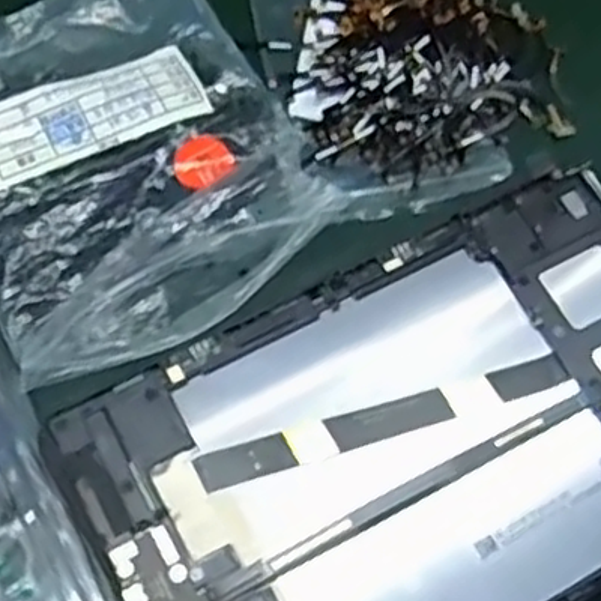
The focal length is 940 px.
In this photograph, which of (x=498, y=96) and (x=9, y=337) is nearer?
(x=9, y=337)

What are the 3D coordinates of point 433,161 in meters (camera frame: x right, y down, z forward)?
(0.059, -0.061, 0.417)

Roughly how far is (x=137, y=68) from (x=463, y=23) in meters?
0.152

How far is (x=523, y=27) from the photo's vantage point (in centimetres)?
45.2

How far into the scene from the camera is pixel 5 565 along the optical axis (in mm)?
317

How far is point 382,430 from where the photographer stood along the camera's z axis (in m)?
0.344

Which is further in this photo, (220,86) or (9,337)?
(220,86)

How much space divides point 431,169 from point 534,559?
177 mm

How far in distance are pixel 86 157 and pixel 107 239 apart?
0.123 feet

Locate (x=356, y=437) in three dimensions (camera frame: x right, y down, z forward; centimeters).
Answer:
(2.1, 5.0, 34.2)

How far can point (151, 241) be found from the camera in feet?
1.229

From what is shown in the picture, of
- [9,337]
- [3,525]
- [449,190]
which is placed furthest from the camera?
[449,190]

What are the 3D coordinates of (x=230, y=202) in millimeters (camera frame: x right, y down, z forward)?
(-28, -39, 383)

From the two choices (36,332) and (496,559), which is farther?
(36,332)

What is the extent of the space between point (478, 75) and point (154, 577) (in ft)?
0.863

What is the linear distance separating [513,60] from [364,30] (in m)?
0.070

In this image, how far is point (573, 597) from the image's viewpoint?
31.7 centimetres

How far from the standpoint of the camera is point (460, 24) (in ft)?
1.459

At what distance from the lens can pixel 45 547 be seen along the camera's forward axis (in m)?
0.324

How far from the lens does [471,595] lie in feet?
1.043

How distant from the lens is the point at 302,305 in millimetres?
365

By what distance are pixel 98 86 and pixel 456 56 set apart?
16.0 centimetres

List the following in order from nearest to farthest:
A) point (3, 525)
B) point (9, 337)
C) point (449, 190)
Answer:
point (3, 525) → point (9, 337) → point (449, 190)
